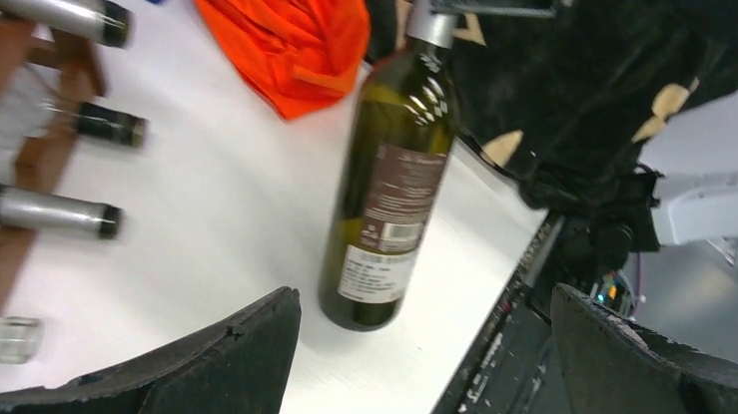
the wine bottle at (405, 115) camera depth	27 cm.
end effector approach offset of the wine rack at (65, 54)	28 cm.
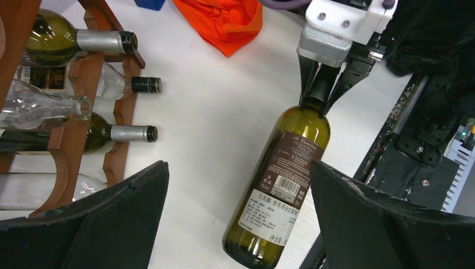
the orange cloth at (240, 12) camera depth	48 cm.
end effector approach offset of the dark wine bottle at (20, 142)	13 cm.
